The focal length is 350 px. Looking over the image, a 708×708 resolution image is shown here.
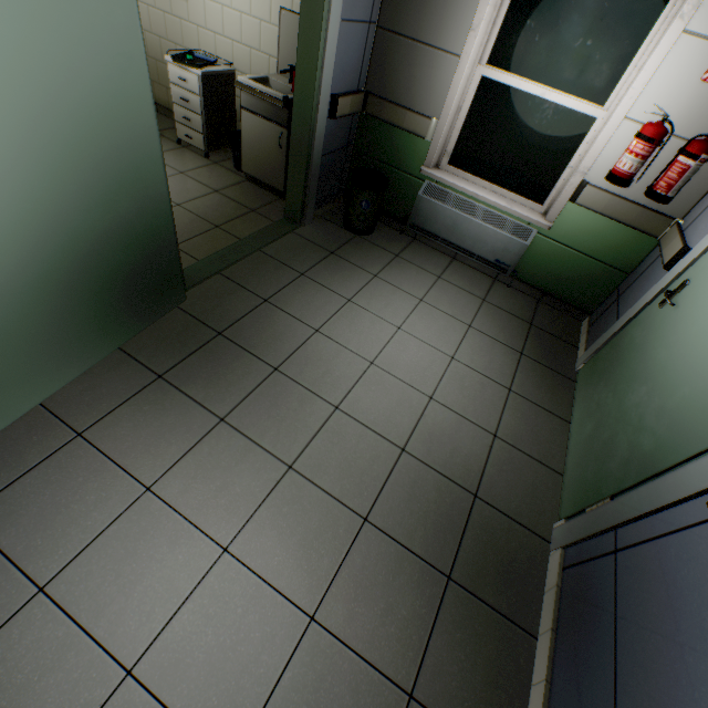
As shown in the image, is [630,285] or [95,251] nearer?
[95,251]

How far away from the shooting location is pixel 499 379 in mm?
2836

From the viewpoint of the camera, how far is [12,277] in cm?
151

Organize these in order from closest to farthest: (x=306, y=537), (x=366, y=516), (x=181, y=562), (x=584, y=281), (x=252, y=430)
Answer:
(x=181, y=562)
(x=306, y=537)
(x=366, y=516)
(x=252, y=430)
(x=584, y=281)

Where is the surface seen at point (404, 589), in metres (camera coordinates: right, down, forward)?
(0.25, 1.15, 1.73)

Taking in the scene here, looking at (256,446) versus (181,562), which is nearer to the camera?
(181,562)

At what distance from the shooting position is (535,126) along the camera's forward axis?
3.05m

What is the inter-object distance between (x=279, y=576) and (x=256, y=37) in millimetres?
4807

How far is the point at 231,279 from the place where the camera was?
116 inches

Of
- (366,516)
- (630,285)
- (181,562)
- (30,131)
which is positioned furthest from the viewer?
(630,285)

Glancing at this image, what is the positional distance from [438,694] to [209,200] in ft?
13.6

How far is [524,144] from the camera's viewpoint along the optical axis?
10.4 ft

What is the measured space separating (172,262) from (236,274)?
0.70 m

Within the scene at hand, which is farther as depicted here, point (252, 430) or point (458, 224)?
point (458, 224)

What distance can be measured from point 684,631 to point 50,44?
2.95m

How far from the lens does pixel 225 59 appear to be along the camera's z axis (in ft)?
13.0

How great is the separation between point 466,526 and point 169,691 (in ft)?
4.97

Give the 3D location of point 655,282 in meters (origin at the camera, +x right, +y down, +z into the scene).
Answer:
(2.27, -0.54, 2.66)

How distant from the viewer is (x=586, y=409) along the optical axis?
99.9 inches

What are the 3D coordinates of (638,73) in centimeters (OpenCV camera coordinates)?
(203, -200, 252)

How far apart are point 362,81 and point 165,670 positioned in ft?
14.3

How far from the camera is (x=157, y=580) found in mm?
1547

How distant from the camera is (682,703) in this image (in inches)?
40.8
